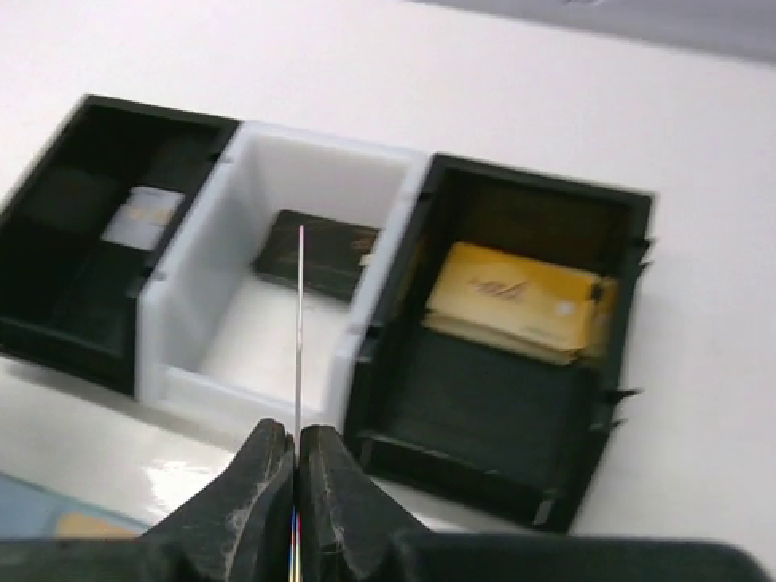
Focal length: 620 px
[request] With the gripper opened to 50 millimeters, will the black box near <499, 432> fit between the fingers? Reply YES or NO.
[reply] NO
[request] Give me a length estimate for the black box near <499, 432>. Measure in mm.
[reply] 176
